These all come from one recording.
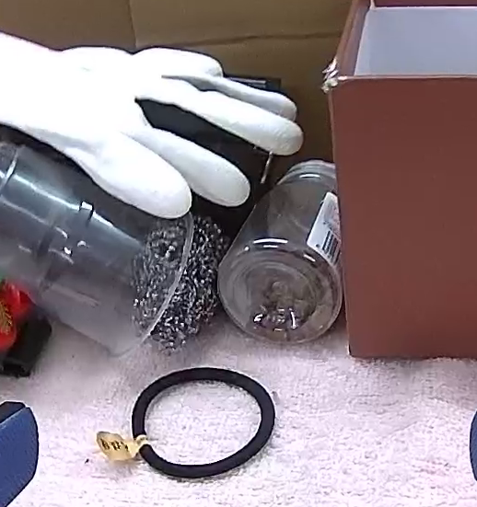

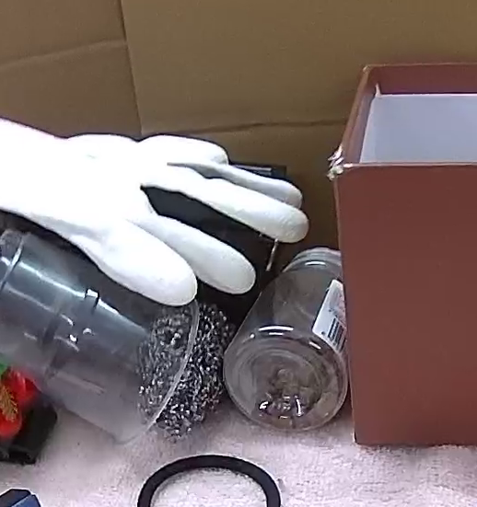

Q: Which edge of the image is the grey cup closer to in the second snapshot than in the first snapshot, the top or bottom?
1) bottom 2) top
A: 1
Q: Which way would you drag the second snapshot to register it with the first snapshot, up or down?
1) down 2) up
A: 2
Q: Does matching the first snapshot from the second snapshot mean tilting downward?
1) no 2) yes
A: 2
